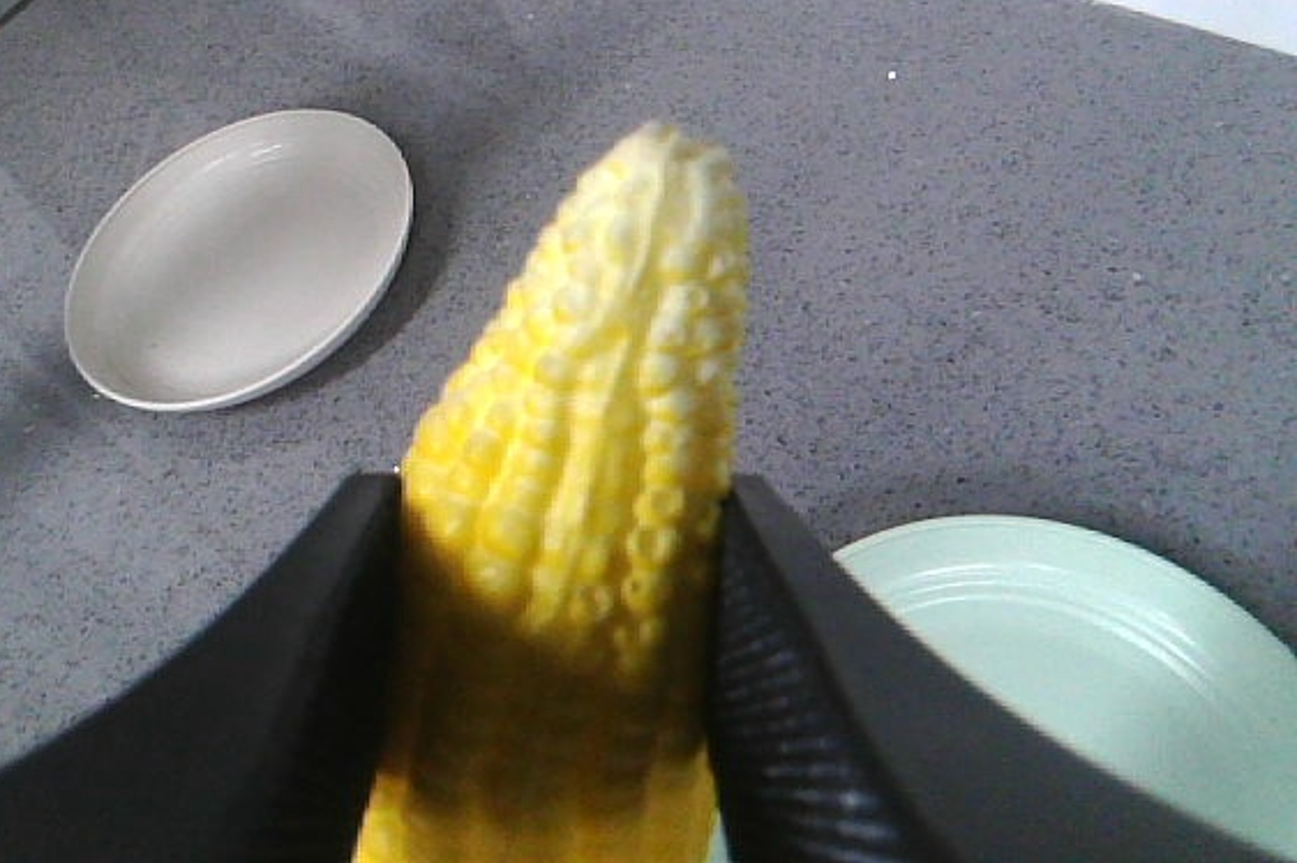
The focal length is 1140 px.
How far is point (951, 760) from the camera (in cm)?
6.8
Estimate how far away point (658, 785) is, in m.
0.10
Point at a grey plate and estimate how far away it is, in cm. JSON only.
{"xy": [238, 250], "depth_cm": 61.4}
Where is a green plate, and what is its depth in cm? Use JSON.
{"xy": [1067, 658], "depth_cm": 37.2}
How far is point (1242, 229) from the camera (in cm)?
46.0
